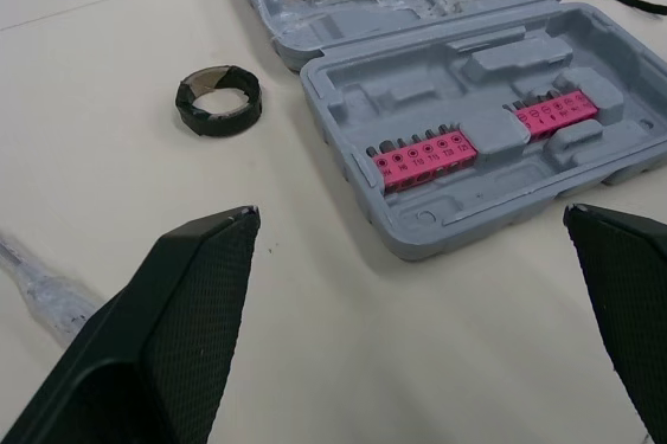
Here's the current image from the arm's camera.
Question: i wonder if the black tape roll at (x=211, y=79) is wider than 2.1 cm
Options: Yes | No
Answer: Yes

Question: Find the real distance, not the image one, between the grey plastic tool case at (x=422, y=26) and the black tape roll at (x=211, y=79).
Options: 3.9 cm | 5.7 cm | 12.2 cm | 8.4 cm
Answer: 12.2 cm

